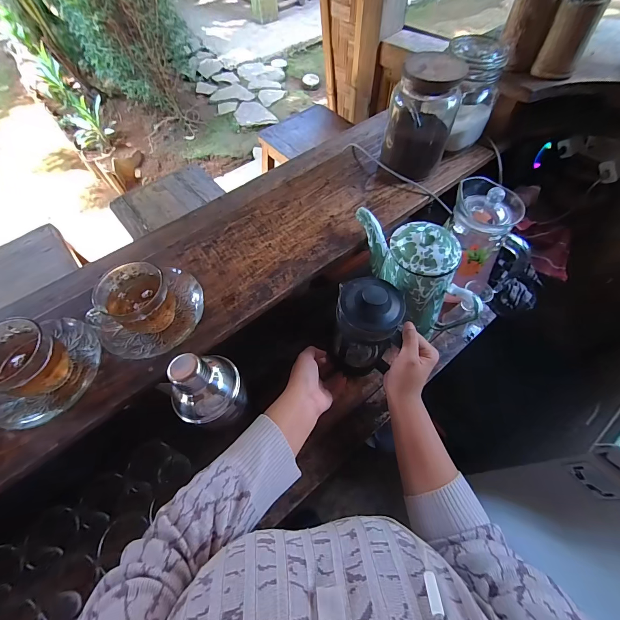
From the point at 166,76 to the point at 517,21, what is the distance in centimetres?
241.3

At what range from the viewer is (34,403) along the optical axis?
0.369m

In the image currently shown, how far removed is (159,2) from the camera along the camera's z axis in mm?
1962

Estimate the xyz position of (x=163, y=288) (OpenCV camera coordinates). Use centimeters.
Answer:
(-17.8, -2.6, 37.9)

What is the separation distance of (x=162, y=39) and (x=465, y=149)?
95.00 inches

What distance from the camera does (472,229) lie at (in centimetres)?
47.1

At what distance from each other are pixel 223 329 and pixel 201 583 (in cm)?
26.3

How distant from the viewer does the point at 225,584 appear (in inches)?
8.99

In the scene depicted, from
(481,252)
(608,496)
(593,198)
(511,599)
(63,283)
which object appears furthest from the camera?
(593,198)

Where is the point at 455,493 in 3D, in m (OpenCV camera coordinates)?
(0.175, 0.221, 0.375)

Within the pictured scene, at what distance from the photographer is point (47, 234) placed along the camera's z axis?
34.23 inches

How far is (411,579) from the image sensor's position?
0.238 m

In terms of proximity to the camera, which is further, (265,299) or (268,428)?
(265,299)

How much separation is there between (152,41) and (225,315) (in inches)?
95.39

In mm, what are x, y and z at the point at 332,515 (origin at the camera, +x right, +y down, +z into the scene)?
(84, 757, 1148)

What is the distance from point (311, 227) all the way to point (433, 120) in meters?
0.255

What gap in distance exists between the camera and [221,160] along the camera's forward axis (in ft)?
7.744

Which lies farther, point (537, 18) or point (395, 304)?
point (537, 18)

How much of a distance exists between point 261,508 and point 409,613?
0.181 meters

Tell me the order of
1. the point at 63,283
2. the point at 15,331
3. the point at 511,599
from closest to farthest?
the point at 511,599
the point at 15,331
the point at 63,283

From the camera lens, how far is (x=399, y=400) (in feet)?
1.374

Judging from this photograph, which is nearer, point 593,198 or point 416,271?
point 416,271

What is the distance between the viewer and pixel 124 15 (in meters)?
1.785
